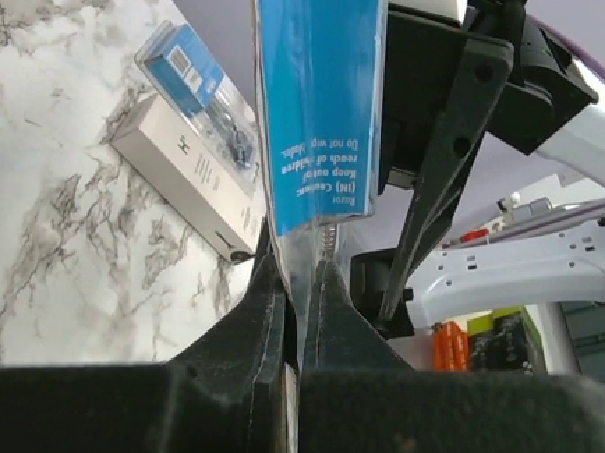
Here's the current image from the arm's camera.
- Width across the white box, please. In metres, please.
- 0.062 m.
- At what distance from the camera does the white box appear (metres)?
- 0.454 m.
- What would a ruler say the white box is, lengthwise (metres)?
- 0.166 m.
